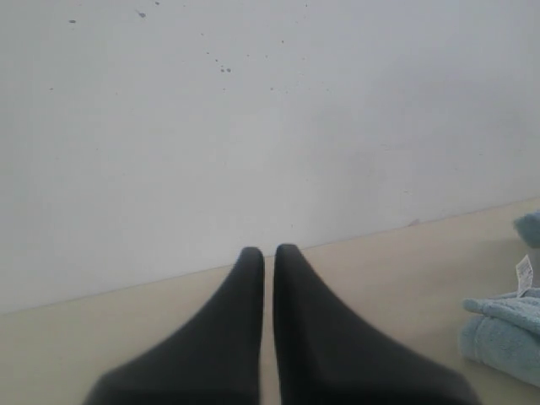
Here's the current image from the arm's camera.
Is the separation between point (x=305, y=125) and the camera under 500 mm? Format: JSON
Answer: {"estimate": false}
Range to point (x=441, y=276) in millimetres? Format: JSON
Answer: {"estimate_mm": 560}
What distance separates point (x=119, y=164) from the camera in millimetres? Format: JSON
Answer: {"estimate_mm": 623}
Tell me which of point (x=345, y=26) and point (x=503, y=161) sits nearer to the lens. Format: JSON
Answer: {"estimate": "point (x=345, y=26)"}
